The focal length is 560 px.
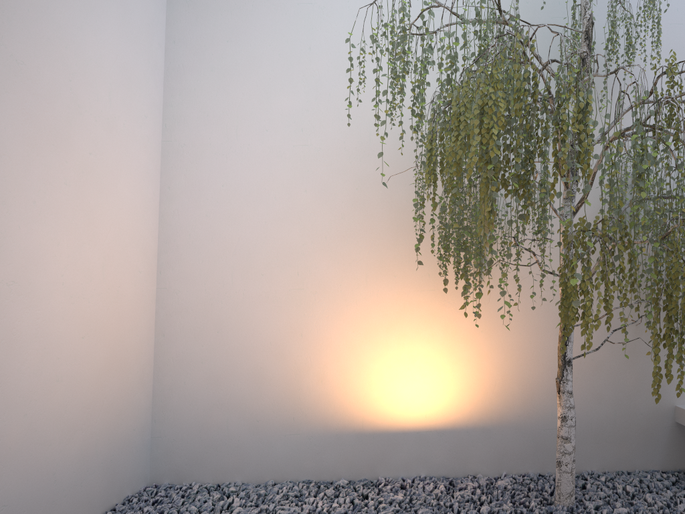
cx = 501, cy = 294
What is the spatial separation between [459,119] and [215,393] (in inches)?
91.9

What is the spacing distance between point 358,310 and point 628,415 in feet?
6.04

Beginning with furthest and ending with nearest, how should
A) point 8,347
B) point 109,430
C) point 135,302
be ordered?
point 135,302, point 109,430, point 8,347

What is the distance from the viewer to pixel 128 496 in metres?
3.07

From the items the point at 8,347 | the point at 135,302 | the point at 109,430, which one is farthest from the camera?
the point at 135,302

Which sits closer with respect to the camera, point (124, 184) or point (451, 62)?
point (451, 62)

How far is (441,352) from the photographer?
349cm

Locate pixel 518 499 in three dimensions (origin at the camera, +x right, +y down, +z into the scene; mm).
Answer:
(119, 1115, 3068)

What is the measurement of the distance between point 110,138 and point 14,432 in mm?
1469

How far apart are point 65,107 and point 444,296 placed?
207 cm

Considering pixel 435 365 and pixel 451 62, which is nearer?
pixel 451 62

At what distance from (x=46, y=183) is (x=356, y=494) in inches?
82.5

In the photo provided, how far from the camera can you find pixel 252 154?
11.2 feet

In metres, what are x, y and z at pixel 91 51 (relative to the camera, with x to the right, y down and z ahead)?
(-1.97, -1.16, 2.68)

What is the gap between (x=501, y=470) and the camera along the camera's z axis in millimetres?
3514

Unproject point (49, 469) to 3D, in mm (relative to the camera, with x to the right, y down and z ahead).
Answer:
(-1954, 761, 2455)

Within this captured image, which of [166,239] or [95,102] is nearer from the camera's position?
[95,102]

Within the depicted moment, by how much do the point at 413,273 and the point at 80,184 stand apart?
171cm

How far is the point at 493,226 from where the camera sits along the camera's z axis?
2099 millimetres

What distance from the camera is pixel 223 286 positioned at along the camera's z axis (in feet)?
11.1

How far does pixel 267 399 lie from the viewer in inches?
133

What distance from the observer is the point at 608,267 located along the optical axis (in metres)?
2.17

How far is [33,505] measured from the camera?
2.36m
